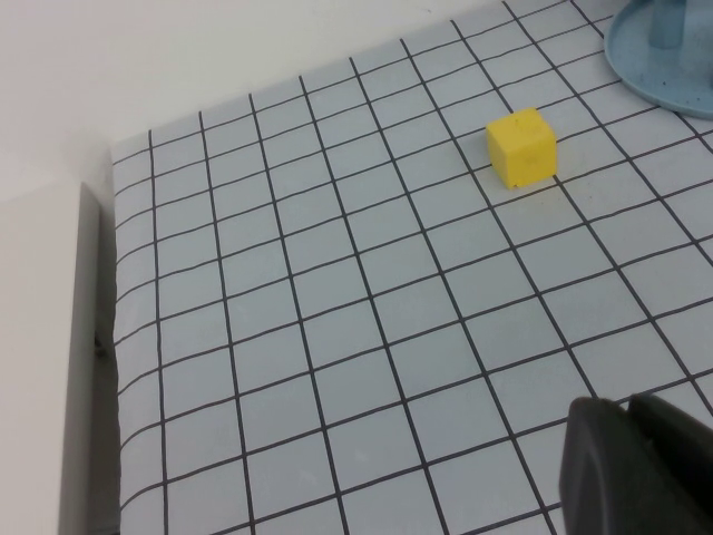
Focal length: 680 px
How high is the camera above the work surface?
Approx. 33.9 centimetres

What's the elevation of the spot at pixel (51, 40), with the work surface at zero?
Approx. 10.9 centimetres

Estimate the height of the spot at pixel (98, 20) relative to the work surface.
Approx. 11.0 centimetres

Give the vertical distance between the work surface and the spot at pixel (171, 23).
Approx. 8.7 centimetres

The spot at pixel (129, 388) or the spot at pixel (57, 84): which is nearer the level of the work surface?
The spot at pixel (129, 388)

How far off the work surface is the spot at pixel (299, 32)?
Approx. 4.0 centimetres

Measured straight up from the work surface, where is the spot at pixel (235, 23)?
Approx. 6.8 centimetres

